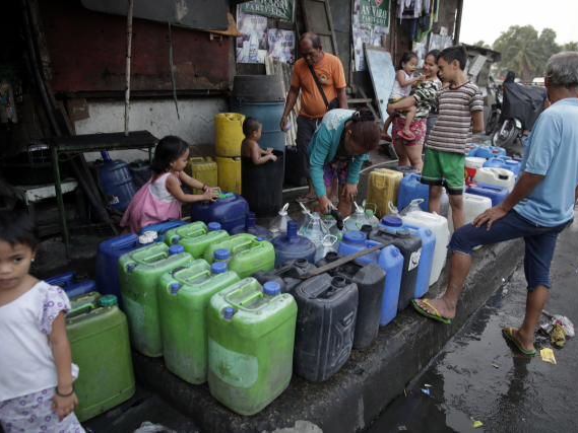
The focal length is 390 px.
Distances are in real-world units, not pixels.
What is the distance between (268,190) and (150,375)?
2.51 meters

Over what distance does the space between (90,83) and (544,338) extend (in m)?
5.51

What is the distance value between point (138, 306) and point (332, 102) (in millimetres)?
3592

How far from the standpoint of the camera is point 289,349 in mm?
1930

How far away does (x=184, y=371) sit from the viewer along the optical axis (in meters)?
2.08

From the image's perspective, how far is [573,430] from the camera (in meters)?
2.26

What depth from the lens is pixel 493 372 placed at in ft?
8.93

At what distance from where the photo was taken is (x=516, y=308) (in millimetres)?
3566

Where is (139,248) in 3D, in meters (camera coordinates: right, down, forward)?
(-0.87, 0.19, 2.24)

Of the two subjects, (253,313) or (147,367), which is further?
(147,367)

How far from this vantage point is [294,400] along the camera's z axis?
1.99 metres

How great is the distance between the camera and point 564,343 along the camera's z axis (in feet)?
10.00

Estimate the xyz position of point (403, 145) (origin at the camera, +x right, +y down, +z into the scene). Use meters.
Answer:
(1.62, -1.00, 5.43)

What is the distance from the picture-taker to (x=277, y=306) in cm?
179

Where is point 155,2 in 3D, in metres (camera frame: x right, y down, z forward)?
(-1.70, -2.73, 4.92)

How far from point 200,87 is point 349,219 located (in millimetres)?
3636

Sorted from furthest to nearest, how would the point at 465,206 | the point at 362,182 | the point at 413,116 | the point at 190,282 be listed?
the point at 362,182 > the point at 413,116 > the point at 465,206 > the point at 190,282

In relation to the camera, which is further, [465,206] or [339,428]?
[465,206]

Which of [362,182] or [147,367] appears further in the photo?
[362,182]

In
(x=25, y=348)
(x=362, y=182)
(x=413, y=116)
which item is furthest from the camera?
(x=362, y=182)

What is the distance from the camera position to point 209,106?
6091 millimetres

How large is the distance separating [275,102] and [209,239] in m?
3.56

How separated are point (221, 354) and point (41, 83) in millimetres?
4157
